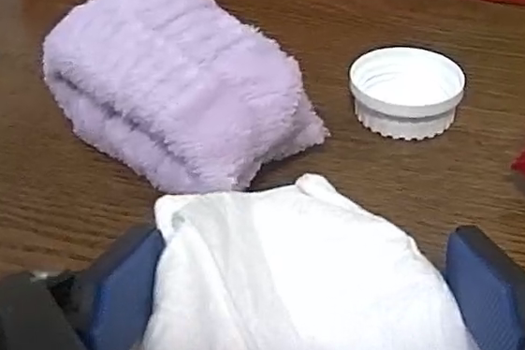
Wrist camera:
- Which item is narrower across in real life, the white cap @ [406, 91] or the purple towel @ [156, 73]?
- The white cap
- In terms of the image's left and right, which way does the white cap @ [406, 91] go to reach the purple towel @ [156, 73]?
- Left
